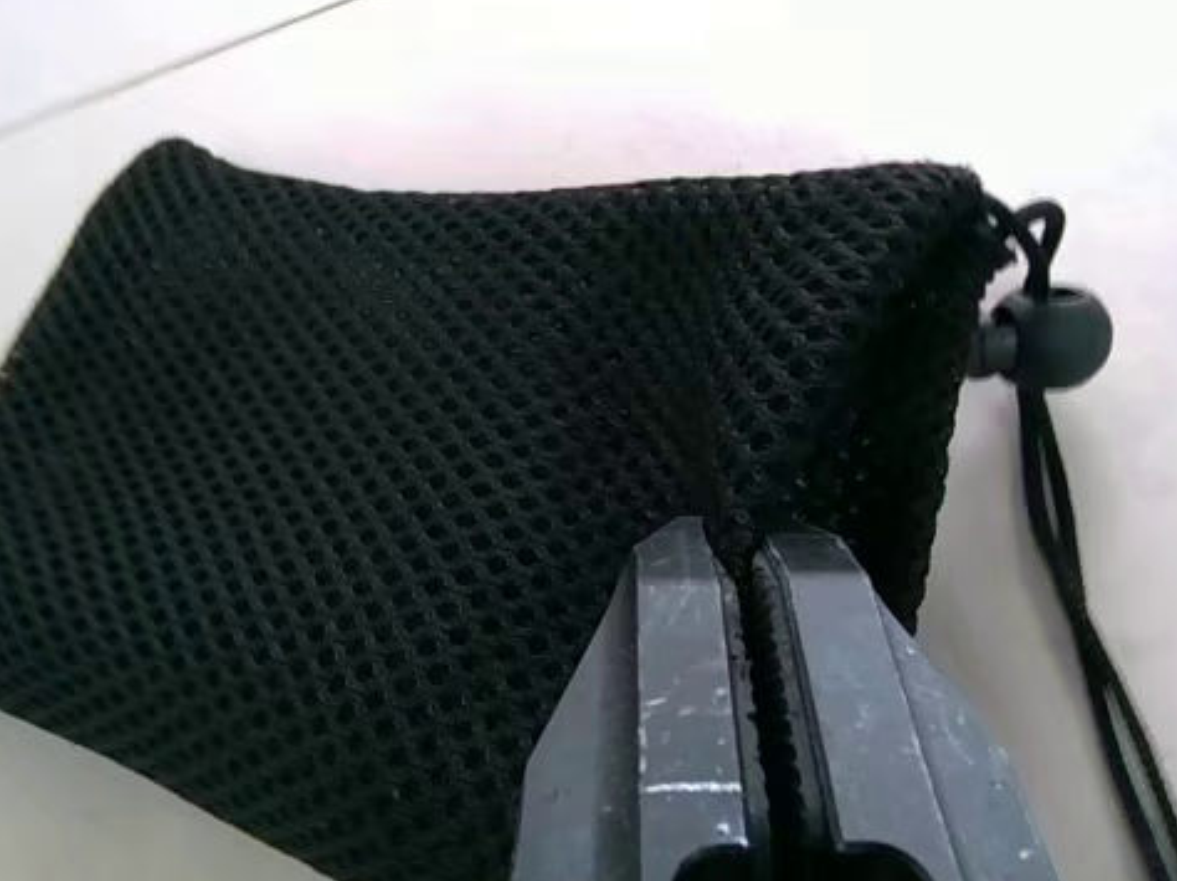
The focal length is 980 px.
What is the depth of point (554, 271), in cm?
12.2
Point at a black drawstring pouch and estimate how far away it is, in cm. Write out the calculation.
Location: (314, 465)
Endpoints: (280, 851), (593, 188)
Apparent size = sqrt((593 - 280)^2 + (851 - 188)^2) = 733 px
Actual size ≈ 8.7 cm
Distance = focal length * actual size / apparent size = 980 * 8.7 / 733 = 11.6 cm
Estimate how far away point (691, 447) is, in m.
0.10
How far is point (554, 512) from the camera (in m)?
0.11
